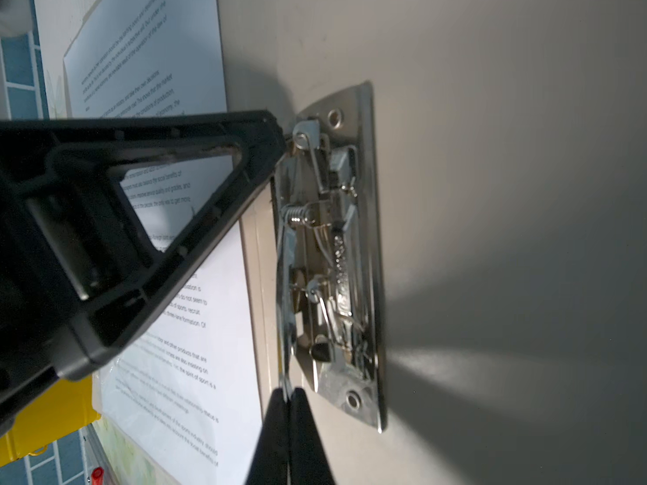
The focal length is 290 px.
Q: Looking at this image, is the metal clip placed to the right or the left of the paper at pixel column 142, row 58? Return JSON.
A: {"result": "right"}
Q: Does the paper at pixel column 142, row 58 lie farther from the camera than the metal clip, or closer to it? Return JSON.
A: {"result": "farther"}
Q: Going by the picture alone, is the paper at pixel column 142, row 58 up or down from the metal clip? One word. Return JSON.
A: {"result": "up"}
